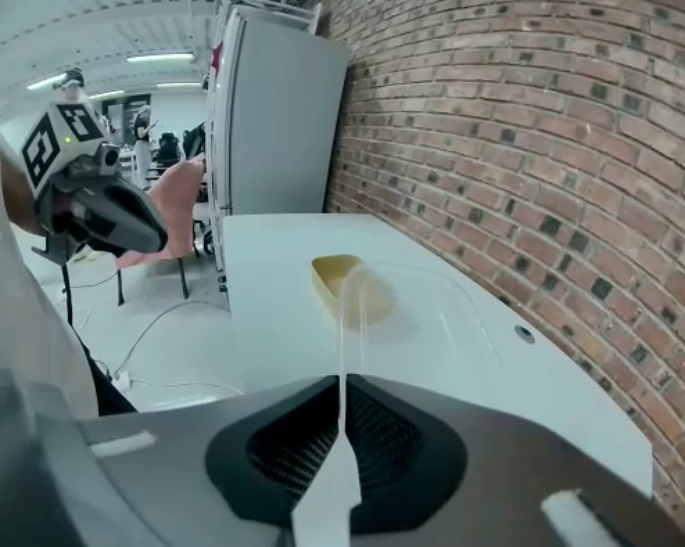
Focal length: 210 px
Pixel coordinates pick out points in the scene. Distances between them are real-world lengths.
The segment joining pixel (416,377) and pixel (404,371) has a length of 2.0 centimetres.
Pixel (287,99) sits 74.1 centimetres from the camera.
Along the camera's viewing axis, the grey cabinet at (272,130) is 79.3 centimetres out.
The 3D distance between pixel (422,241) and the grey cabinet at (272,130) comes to 78.6 centimetres.
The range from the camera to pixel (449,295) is 46.8 centimetres.
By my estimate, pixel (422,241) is 71.0 centimetres from the camera.
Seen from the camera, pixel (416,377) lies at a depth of 27.3 centimetres.
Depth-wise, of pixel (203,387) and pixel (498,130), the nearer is pixel (498,130).
